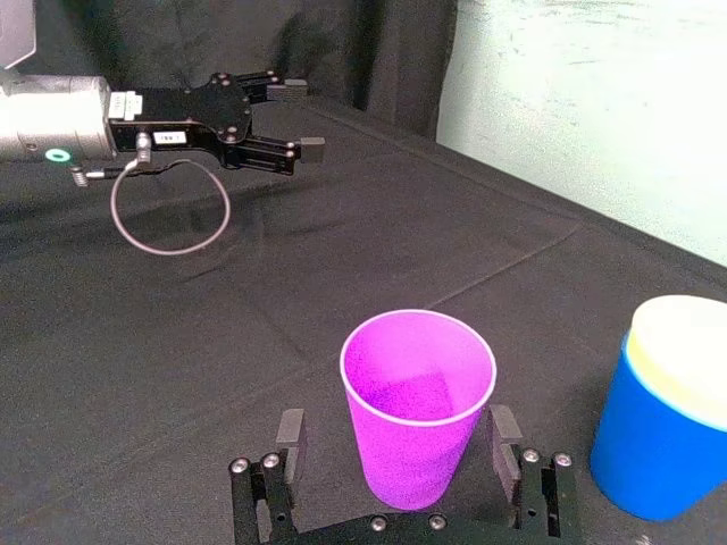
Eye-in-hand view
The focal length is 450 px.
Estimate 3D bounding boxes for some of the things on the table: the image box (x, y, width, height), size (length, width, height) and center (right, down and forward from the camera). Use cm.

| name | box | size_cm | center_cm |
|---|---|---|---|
| purple cup | [340, 310, 156, 200] | [6.3, 6.2, 8.3] | [2.3, 6.9, 20.7] |

